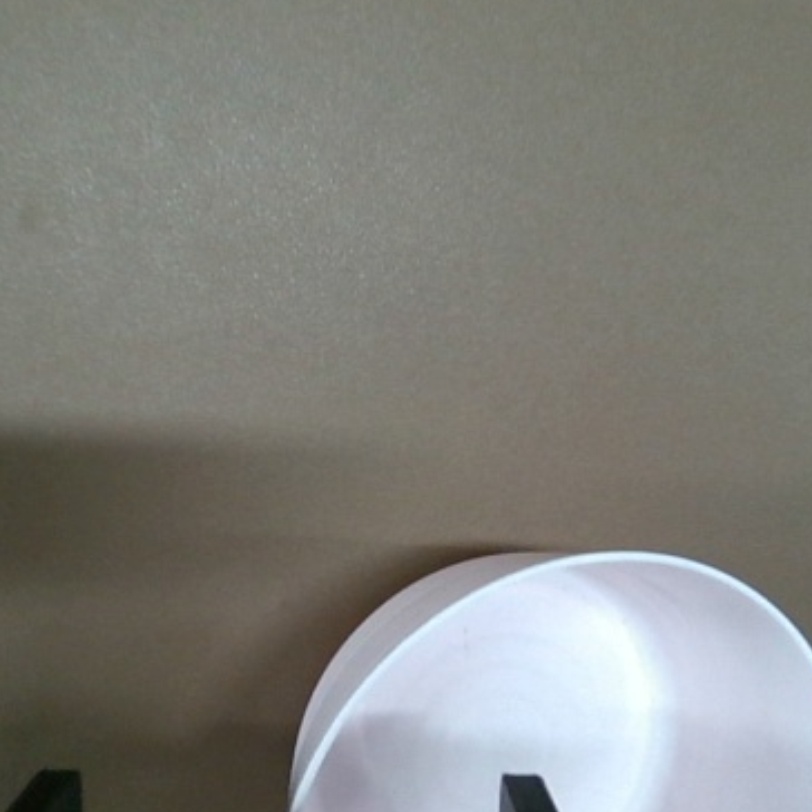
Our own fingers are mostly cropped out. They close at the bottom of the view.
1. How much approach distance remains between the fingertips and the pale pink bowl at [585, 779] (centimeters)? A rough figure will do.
5 centimeters
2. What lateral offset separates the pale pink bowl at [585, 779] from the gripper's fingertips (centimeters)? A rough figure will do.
Right: 7 centimeters
